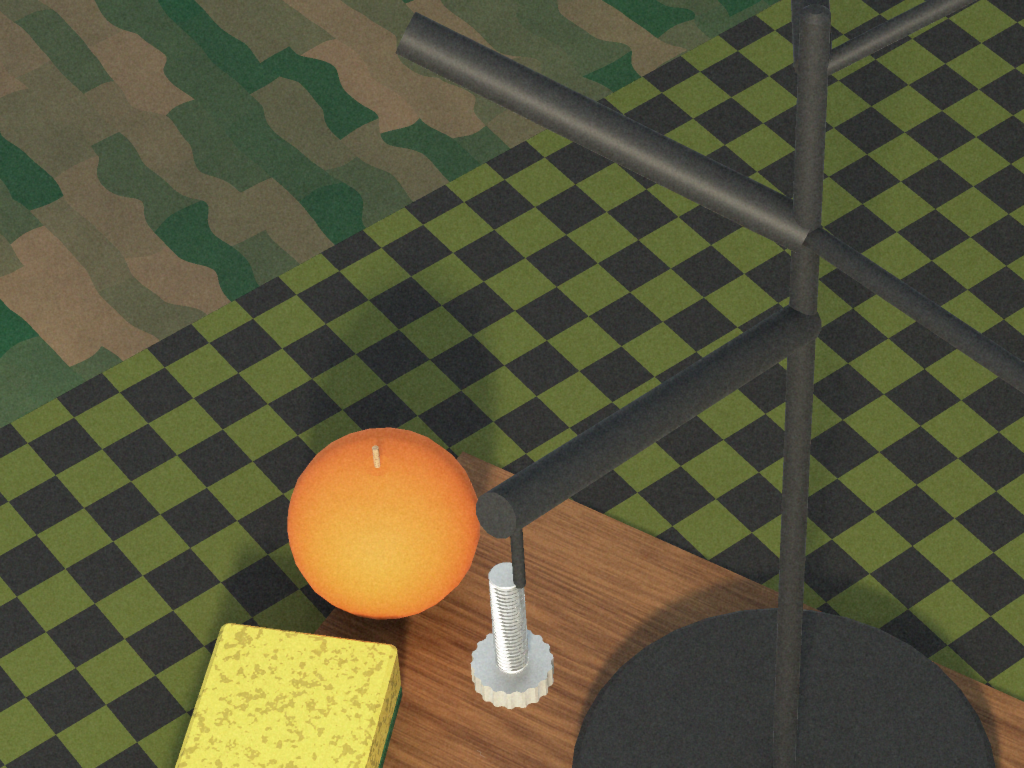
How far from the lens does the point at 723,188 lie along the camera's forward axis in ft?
2.905

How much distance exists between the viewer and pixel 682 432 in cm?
123.4

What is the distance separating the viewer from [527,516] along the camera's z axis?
2.639 feet

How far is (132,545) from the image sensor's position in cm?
120.6

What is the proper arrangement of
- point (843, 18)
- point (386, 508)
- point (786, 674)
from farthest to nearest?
point (843, 18), point (386, 508), point (786, 674)

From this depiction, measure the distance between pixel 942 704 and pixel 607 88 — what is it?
51.43 inches

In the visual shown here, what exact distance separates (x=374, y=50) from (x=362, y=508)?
52.25 inches

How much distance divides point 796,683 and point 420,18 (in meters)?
0.301

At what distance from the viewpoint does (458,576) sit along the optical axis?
114.9cm

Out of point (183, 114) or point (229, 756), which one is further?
point (183, 114)

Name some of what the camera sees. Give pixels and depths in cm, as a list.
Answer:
- bolt (510,649): 85.5 cm

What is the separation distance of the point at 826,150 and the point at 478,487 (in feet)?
0.813

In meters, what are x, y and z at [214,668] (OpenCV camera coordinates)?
(-0.112, 0.107, 1.123)

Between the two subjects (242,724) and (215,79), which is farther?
(215,79)

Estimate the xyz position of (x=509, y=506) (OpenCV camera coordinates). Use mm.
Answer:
(-1, 33, 800)

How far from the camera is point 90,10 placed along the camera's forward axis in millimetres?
2463

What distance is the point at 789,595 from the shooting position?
1.016m

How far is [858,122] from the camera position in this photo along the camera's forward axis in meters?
1.354
